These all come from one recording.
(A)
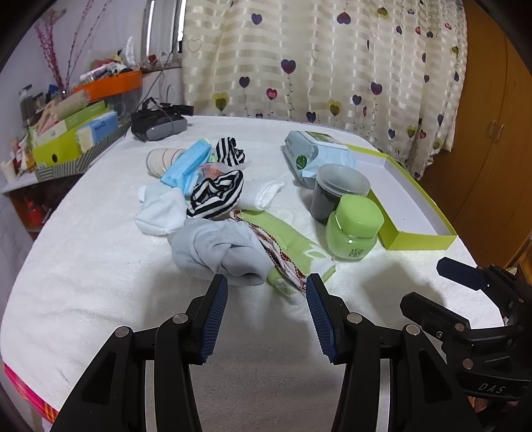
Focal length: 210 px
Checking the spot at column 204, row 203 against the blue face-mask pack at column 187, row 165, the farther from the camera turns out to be the blue face-mask pack at column 187, row 165.
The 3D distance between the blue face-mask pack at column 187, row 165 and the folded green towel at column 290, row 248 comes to 7 inches.
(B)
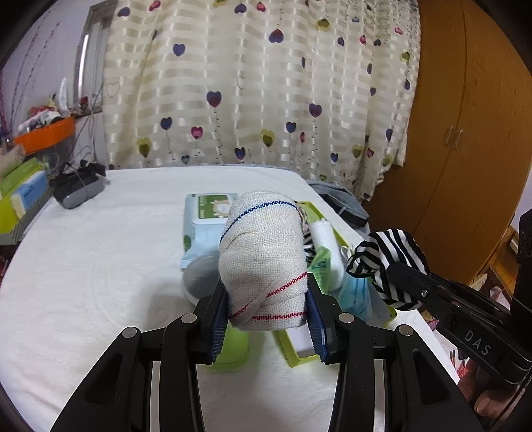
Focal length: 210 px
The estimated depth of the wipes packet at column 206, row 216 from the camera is 10 inches.
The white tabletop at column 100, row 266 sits 9 inches from the camera.
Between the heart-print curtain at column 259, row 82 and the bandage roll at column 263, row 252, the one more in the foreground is the bandage roll.
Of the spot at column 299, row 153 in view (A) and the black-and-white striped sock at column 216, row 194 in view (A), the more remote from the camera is the spot at column 299, row 153 in view (A).
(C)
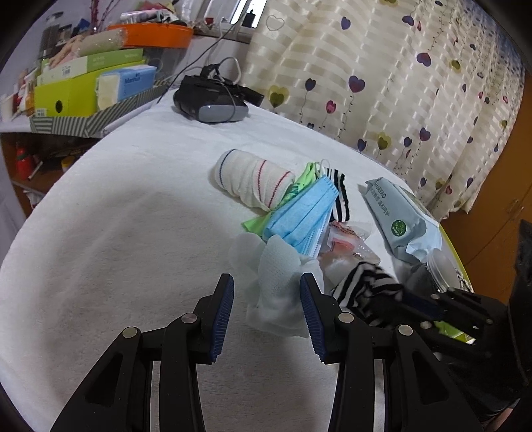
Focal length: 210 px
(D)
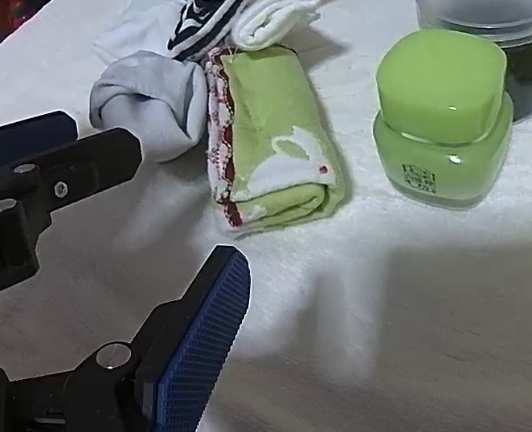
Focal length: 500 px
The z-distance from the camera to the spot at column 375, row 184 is 9 inches.
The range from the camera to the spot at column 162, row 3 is 12 inches.
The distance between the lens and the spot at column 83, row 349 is 8 inches.
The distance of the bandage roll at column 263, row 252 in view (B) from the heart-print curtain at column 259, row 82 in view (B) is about 29 inches.
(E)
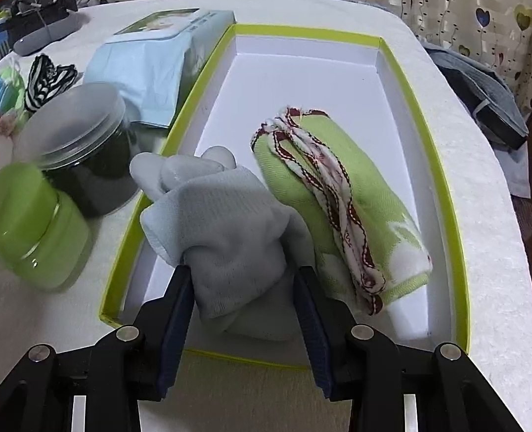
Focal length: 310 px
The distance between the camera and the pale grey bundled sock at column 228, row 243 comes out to 4 inches.
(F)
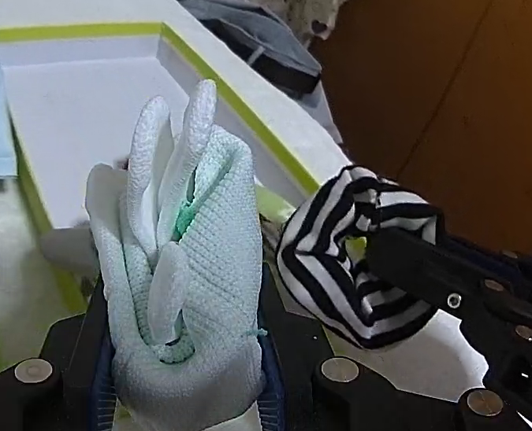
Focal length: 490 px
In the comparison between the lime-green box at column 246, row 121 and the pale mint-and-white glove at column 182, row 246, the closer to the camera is the pale mint-and-white glove.
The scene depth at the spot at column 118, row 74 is 14 inches.
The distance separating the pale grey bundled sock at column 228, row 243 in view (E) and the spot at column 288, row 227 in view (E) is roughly 1 inch.
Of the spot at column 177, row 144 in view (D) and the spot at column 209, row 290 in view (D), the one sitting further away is the spot at column 177, row 144 in view (D).
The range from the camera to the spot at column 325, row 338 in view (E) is 3 inches.
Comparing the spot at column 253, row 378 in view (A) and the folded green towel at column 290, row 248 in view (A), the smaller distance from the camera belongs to the spot at column 253, row 378 in view (A).
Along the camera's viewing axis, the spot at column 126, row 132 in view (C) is 9 inches out.
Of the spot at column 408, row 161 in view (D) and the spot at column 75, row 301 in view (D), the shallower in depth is the spot at column 408, row 161 in view (D).
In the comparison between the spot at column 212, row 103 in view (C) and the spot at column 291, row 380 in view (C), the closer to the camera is the spot at column 291, row 380 in view (C).
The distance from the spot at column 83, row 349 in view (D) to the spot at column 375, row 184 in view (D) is 6 inches.
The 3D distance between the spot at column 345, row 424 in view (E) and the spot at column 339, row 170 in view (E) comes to 4 inches.
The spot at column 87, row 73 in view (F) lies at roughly 13 inches from the camera.
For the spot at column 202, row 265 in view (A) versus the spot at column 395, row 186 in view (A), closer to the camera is the spot at column 202, row 265 in view (A).
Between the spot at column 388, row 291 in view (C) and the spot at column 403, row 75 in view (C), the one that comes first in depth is the spot at column 388, row 291 in view (C).
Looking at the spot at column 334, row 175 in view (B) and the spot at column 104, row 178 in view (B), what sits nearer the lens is the spot at column 104, row 178 in view (B).
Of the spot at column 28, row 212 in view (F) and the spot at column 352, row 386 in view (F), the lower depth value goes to the spot at column 352, row 386 in view (F).
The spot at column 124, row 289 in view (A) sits 6 inches from the camera.
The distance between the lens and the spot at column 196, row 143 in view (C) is 10 inches.
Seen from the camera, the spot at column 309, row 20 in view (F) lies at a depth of 41 inches.
